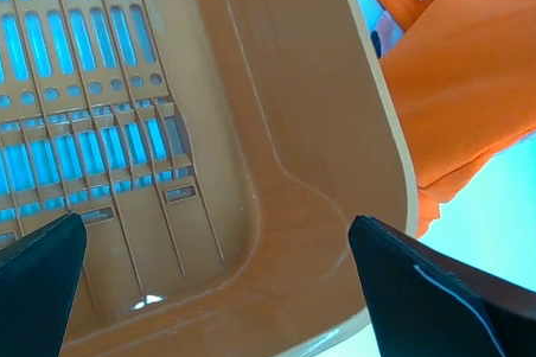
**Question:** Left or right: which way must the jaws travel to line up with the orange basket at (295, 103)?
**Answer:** Right.

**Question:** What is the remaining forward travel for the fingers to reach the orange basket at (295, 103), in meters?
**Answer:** 0.148 meters.

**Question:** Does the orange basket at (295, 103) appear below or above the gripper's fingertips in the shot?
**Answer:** Above.

